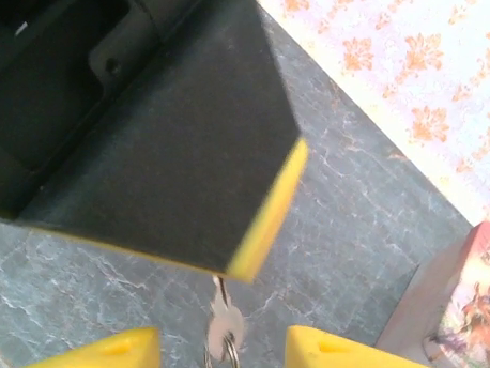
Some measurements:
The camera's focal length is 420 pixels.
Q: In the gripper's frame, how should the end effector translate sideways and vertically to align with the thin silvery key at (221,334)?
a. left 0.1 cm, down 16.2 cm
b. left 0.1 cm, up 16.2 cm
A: a. left 0.1 cm, down 16.2 cm
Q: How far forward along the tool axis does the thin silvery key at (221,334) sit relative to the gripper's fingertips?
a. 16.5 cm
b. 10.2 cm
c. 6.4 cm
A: a. 16.5 cm
